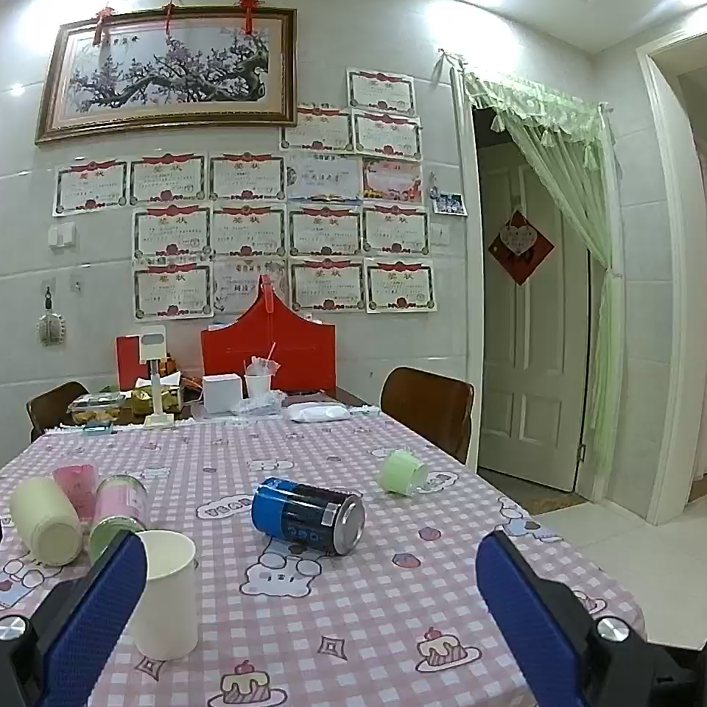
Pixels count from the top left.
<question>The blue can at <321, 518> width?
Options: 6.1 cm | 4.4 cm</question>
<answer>6.1 cm</answer>
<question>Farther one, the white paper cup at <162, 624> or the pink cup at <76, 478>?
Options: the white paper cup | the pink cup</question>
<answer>the pink cup</answer>
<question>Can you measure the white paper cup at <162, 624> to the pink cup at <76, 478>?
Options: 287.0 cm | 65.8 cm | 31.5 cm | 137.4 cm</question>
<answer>31.5 cm</answer>
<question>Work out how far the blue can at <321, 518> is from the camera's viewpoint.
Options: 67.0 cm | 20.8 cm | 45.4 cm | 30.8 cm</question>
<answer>45.4 cm</answer>
